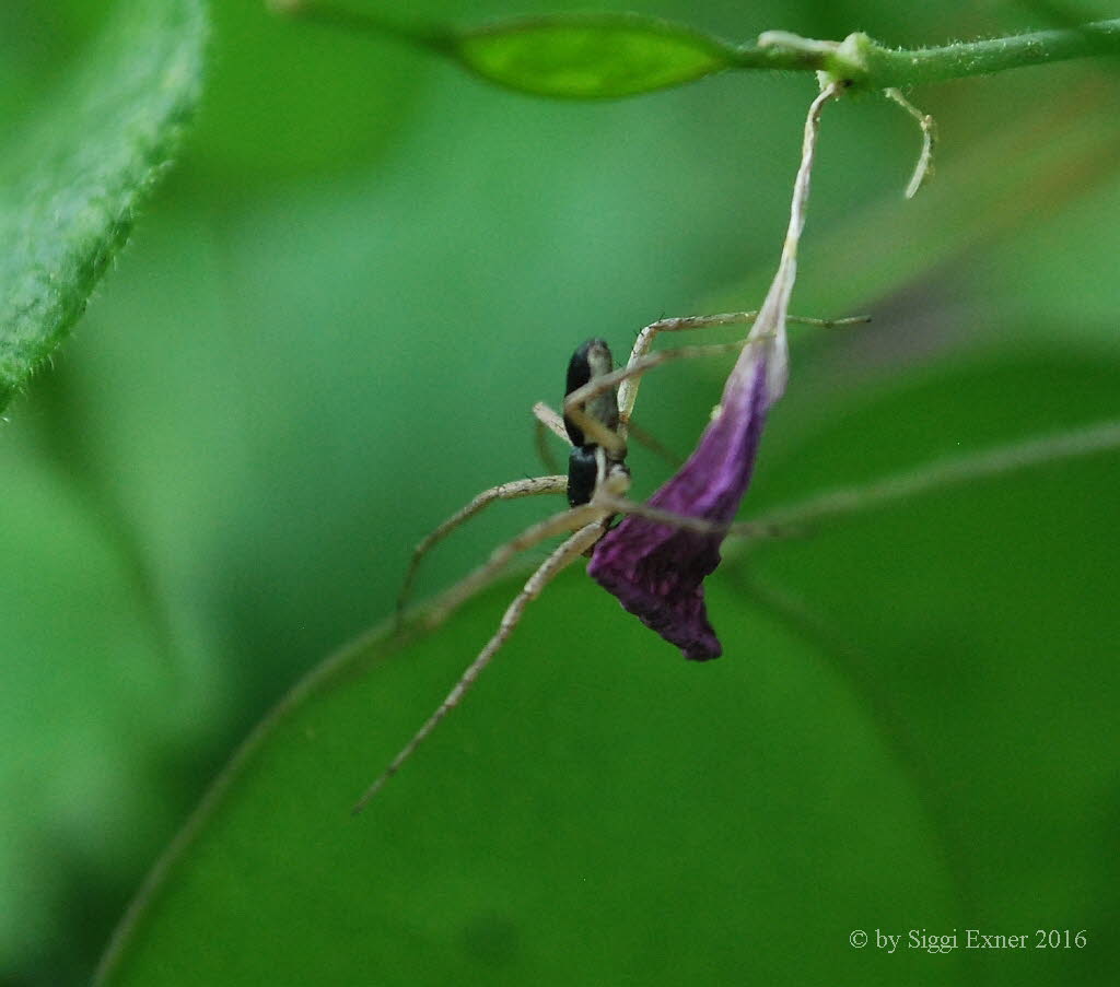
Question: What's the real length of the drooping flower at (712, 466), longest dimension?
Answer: The actual length of the drooping flower at (712, 466) is close to 1.4cm.

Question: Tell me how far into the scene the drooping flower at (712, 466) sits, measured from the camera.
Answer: Seen from the camera, the drooping flower at (712, 466) lies at a depth of 5.4cm.

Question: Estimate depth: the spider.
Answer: The range from the camera to the spider is 6.3cm.

